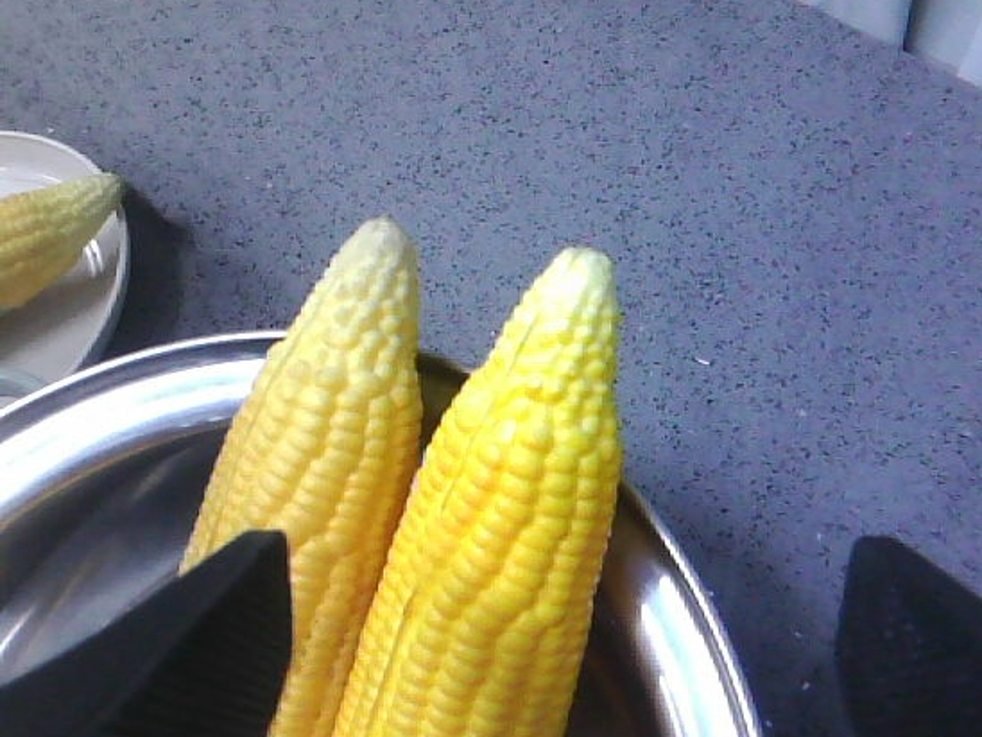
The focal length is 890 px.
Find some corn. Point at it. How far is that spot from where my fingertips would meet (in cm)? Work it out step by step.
Where the fingertips would meet: pixel (575, 600), depth ≈ 12.0 cm
Corn: pixel (472, 646), depth ≈ 17.9 cm
Ahead = object depth - fingertip depth = 17.9 - 12.0 = 5.9 cm
Right of the fingertips ≈ -2.1 cm
Down from the fingertips ≈ 2.4 cm
Total distance = √(ahead² + right² + down²) = √(5.9² + (-2.1)² + 2.4²) = 6.7 cm
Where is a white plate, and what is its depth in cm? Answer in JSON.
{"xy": [58, 334], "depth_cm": 40.0}
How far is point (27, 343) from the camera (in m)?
0.399
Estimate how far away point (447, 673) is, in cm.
18.2
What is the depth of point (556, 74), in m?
0.472
